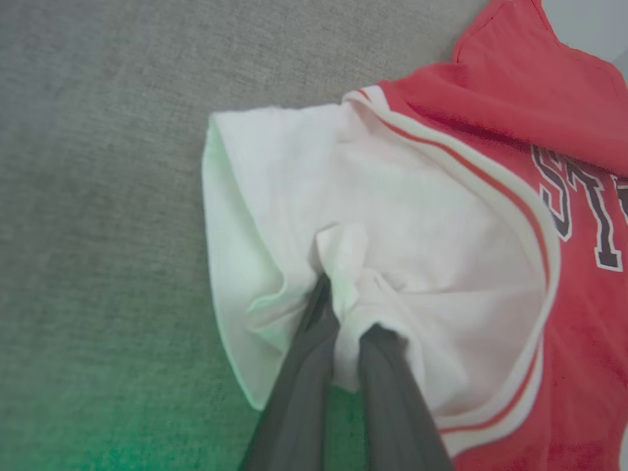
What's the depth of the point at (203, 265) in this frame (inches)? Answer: 3.3
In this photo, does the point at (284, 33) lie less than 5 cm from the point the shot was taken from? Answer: No.
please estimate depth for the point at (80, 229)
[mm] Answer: 79
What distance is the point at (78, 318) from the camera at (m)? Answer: 0.075
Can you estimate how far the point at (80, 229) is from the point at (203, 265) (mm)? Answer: 29
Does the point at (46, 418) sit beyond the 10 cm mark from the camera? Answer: No.
